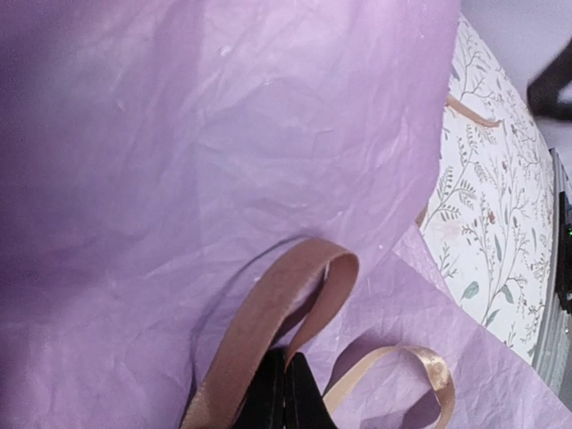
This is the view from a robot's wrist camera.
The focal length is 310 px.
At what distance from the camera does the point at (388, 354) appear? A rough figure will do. 5 inches.
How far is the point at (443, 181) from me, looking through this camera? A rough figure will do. 7 inches.
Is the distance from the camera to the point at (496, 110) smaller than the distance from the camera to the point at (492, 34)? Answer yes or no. Yes.
